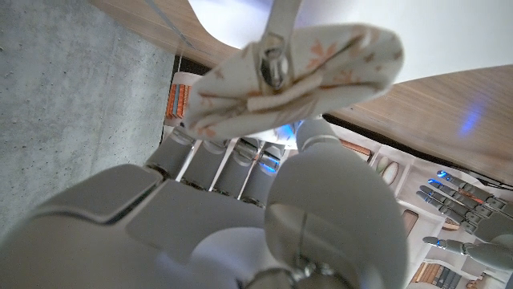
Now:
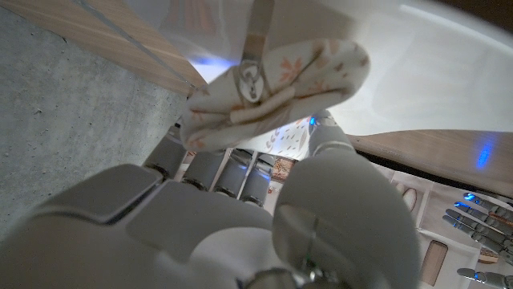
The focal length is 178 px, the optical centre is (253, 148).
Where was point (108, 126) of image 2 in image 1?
[86, 78]
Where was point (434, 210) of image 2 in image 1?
[412, 183]
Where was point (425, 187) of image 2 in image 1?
[407, 161]
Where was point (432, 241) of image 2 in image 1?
[406, 210]
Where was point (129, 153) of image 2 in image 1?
[112, 112]
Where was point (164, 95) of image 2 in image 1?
[150, 50]
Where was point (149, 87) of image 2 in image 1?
[132, 38]
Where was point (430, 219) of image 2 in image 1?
[407, 191]
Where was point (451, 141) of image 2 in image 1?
[447, 103]
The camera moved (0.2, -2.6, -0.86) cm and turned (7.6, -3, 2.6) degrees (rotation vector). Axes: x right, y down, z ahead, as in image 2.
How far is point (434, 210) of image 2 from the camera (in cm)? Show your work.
In image 1: (412, 183)
Lens distortion: small
With the camera's turn undone = (412, 183) rotated by (-7.6, 3, -2.6) degrees = (438, 203)
Shift in y = 203 - 210 = -7 px, too small to triangulate
Estimated depth: about 68.6 cm
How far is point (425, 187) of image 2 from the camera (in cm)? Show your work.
In image 1: (407, 161)
Lens distortion: small
With the camera's turn undone = (407, 161) rotated by (-7.6, 3, -2.6) degrees = (428, 179)
Shift in y = 179 - 187 = -8 px, too small to triangulate
Estimated depth: about 68.6 cm
